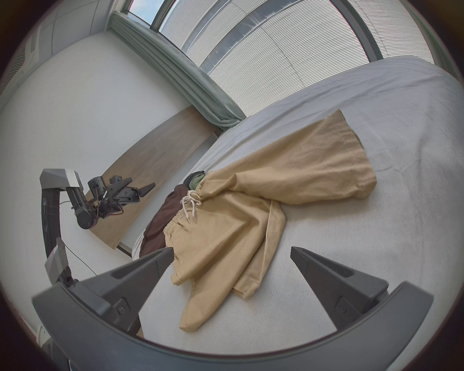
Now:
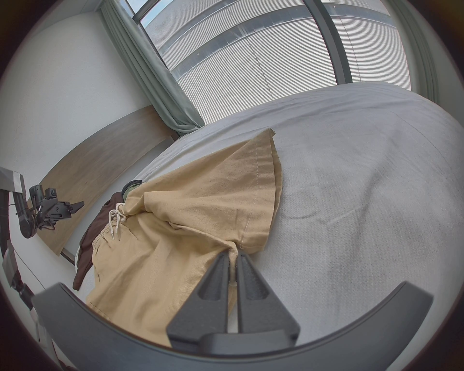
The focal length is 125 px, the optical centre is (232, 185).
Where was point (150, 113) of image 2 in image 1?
[192, 113]
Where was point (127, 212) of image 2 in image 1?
[207, 195]
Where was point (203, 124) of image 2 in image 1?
[244, 117]
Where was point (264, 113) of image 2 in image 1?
[313, 98]
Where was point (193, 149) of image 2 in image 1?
[251, 137]
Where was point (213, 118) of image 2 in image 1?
[252, 111]
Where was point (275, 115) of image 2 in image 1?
[326, 99]
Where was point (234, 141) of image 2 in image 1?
[297, 125]
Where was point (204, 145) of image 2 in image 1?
[262, 132]
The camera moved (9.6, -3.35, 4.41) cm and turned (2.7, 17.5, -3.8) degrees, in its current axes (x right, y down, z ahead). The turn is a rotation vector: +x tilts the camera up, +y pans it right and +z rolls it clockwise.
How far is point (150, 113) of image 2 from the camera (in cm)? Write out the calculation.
Same point in image 1: (192, 113)
Lens distortion: too large to triangulate
Estimated depth ≈ 97.6 cm
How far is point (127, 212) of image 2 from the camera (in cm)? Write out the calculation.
Same point in image 1: (207, 195)
Lens distortion: too large to triangulate
Estimated depth ≈ 24.0 cm
